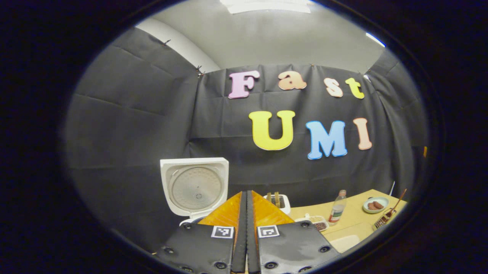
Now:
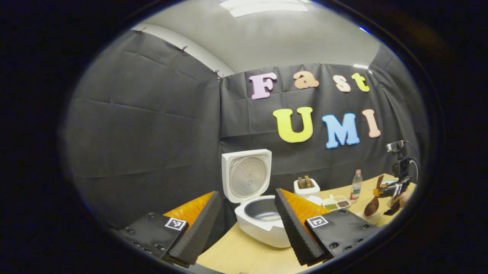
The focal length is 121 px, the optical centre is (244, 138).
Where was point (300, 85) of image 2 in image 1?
[285, 85]
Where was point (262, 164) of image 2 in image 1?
[215, 176]
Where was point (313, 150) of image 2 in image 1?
[291, 161]
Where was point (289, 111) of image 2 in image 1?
[268, 114]
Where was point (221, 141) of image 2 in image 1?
[190, 142]
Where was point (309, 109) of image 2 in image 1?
[292, 114]
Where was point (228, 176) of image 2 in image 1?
[167, 187]
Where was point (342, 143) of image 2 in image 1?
[327, 154]
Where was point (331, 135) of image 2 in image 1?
[314, 144]
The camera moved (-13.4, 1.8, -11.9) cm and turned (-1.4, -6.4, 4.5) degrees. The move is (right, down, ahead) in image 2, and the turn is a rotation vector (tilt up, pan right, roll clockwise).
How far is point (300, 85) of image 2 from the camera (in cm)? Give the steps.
Same point in image 1: (285, 85)
Lens distortion: too large to triangulate
Depth ≈ 98.3 cm
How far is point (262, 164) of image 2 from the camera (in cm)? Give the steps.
Same point in image 1: (215, 176)
Lens distortion: too large to triangulate
Depth ≈ 56.5 cm
